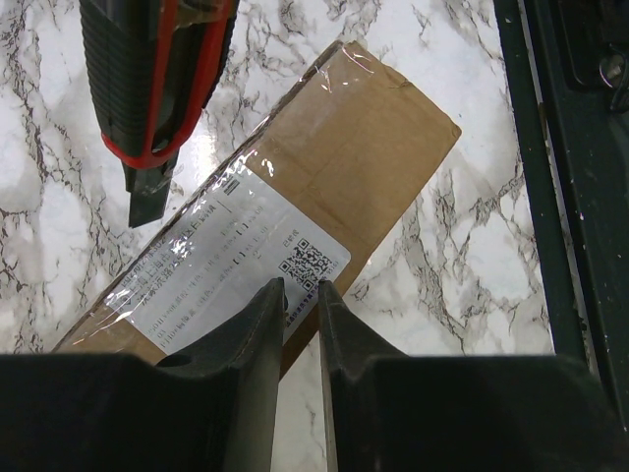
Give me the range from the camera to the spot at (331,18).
10.5 in

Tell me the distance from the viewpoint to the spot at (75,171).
8.7 in

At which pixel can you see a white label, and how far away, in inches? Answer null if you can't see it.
(236,266), 5.9 in

